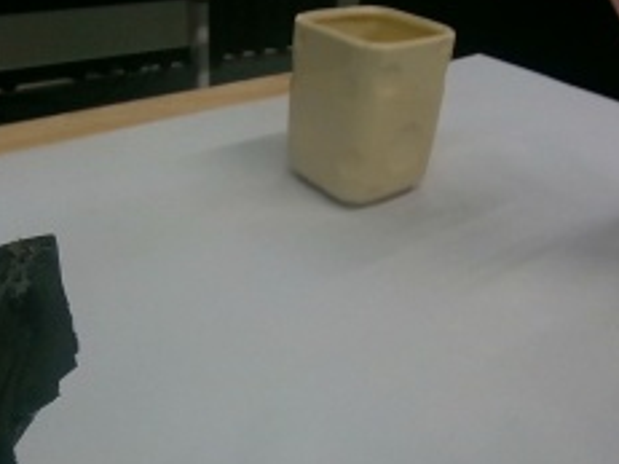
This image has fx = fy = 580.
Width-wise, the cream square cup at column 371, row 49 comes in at 9.9 centimetres.
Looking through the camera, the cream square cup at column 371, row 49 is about 32.8 centimetres away.
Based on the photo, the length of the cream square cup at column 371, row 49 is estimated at 14.2 centimetres.
